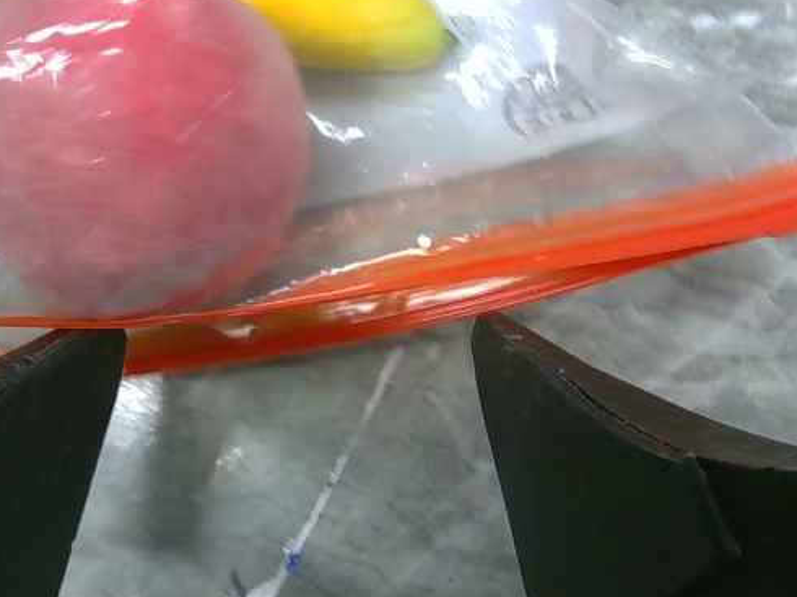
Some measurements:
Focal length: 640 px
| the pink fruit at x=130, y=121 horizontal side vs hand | Left |
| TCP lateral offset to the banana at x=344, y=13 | Right: 1.1 cm |
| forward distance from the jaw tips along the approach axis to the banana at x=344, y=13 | 6.1 cm |
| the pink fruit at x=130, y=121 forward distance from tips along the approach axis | 1.2 cm |
